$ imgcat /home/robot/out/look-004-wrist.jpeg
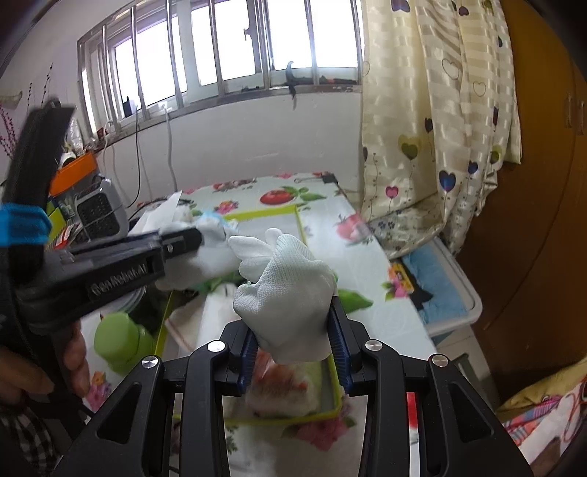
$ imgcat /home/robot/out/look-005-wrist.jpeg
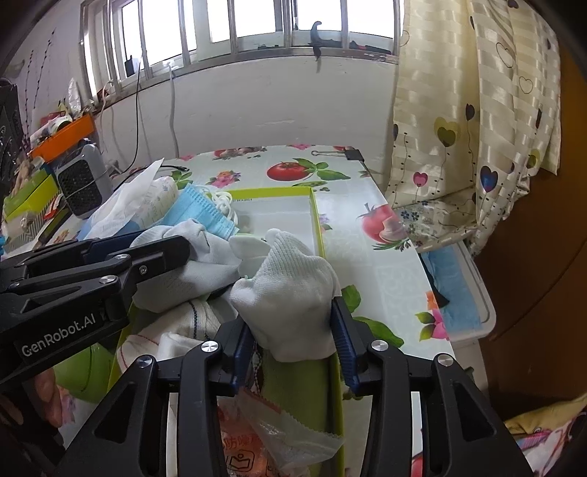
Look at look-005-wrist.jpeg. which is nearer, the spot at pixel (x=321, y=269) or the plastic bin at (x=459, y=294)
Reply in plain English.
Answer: Between the spot at pixel (x=321, y=269) and the plastic bin at (x=459, y=294), the one more in the foreground is the spot at pixel (x=321, y=269).
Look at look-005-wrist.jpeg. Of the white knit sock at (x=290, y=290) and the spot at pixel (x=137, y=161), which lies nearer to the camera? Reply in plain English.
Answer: Of the white knit sock at (x=290, y=290) and the spot at pixel (x=137, y=161), the shallower in depth is the white knit sock at (x=290, y=290).
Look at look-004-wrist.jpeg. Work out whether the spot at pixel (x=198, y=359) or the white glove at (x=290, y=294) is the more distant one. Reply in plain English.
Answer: Between the spot at pixel (x=198, y=359) and the white glove at (x=290, y=294), the greater distance from the camera belongs to the white glove at (x=290, y=294).
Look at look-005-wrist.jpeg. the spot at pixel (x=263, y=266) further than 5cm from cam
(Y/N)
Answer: Y
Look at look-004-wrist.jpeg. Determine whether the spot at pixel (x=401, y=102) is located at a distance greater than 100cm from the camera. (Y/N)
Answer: N
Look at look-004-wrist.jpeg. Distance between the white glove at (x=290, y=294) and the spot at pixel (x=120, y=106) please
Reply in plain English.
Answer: The direct distance between the white glove at (x=290, y=294) and the spot at pixel (x=120, y=106) works out to 90.5cm.
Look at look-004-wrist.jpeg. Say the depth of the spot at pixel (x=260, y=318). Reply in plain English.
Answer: From where the picture was taken, the spot at pixel (x=260, y=318) is about 8.4cm away.
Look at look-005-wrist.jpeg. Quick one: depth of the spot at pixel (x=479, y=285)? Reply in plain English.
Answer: The z-distance from the camera to the spot at pixel (x=479, y=285) is 51.6cm.
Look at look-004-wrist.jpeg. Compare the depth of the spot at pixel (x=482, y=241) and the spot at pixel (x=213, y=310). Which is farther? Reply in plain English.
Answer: Between the spot at pixel (x=482, y=241) and the spot at pixel (x=213, y=310), the more distant from the lens is the spot at pixel (x=482, y=241).
